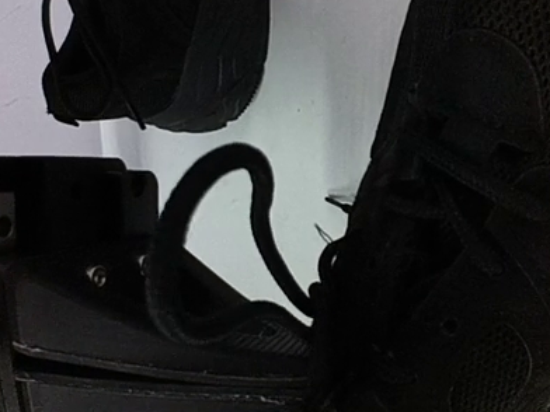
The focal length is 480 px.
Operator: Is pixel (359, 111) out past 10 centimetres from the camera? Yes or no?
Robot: yes
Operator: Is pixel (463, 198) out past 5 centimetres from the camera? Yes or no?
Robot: yes
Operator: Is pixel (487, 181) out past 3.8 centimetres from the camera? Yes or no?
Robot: yes
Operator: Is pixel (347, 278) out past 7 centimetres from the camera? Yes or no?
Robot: yes
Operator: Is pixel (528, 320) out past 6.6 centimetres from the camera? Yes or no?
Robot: yes
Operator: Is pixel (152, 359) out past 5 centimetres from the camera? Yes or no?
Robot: yes
